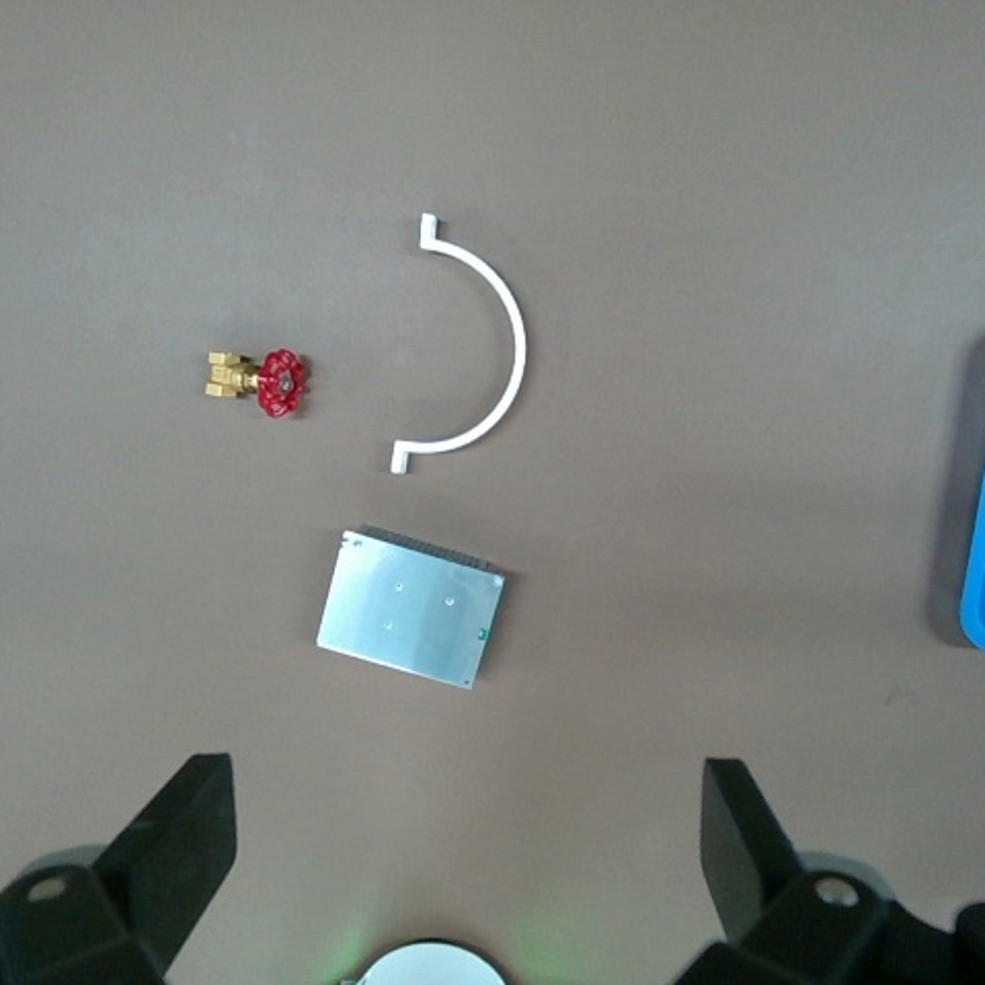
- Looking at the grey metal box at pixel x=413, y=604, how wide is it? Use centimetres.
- That'd be about 13.0 centimetres.
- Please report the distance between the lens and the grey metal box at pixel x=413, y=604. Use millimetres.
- The grey metal box at pixel x=413, y=604 sits about 629 millimetres away.
